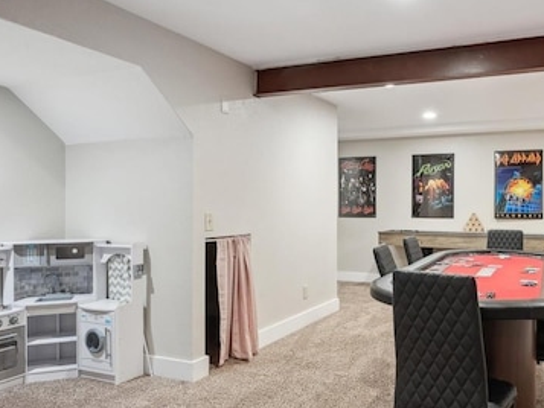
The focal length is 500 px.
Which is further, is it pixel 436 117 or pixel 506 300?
pixel 436 117

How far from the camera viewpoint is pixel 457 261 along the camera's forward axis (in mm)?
3971

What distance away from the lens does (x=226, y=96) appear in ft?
13.7

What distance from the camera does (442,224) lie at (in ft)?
23.8

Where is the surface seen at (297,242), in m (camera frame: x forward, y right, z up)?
(5.15, 0.29, -0.40)

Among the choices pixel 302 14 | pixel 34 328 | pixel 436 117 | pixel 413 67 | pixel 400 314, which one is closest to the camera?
pixel 400 314

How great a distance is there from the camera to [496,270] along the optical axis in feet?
11.0

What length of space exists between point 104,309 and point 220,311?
85 cm

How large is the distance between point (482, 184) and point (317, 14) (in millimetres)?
4820

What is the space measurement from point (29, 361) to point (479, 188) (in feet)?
19.0

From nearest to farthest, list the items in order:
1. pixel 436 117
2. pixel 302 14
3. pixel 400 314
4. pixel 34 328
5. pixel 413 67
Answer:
pixel 400 314 < pixel 302 14 < pixel 413 67 < pixel 34 328 < pixel 436 117

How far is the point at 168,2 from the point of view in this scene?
304 cm

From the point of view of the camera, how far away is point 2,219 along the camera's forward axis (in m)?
4.25

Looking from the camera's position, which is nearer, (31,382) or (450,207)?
(31,382)

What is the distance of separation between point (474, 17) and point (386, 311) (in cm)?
376

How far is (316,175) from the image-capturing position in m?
5.48

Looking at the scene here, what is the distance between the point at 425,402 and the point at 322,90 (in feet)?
9.09

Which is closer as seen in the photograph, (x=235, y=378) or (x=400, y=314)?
(x=400, y=314)

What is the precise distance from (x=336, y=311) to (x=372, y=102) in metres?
2.47

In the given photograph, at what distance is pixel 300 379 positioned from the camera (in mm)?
3716

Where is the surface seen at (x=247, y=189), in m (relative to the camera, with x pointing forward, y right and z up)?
(4.45, -0.19, 0.13)

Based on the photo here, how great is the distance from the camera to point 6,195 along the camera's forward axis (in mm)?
4274

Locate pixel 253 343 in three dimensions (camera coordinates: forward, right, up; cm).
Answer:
(436, -14, -120)
